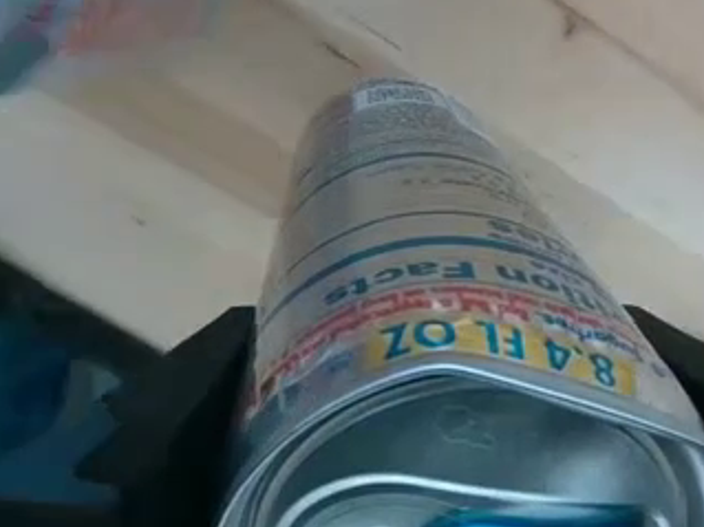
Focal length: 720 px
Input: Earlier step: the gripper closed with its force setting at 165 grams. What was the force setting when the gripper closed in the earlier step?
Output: The force setting was 165 grams.
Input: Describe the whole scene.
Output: A drink can with printed labels is held close to the camera between dark gripper fingers, with its metal top nearest the view. Behind it is a pale wooden surface with a few dark marks. Blurry coloured items show at the upper left, and a dark area with some blue is at the lower left.
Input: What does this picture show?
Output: It shows a close-up of a drink can between dark gripper fingers, over a pale wooden surface.
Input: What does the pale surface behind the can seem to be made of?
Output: It seems to be made of wood.
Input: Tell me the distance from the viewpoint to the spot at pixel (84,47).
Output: 15.4 centimeters.
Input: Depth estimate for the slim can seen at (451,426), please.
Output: 6.9 centimeters.
